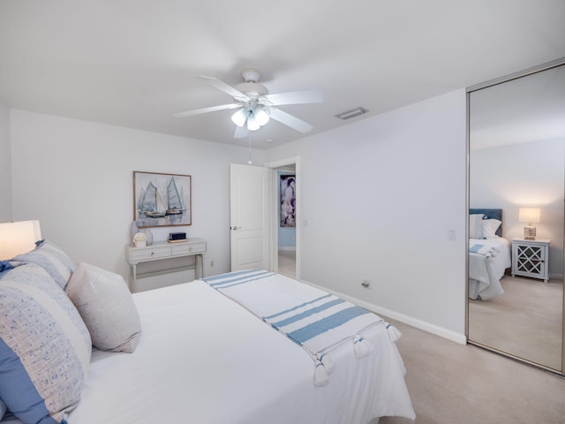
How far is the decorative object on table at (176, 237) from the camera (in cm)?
367.6
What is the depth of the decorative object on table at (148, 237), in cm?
349.4
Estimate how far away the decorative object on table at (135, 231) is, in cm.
344.5
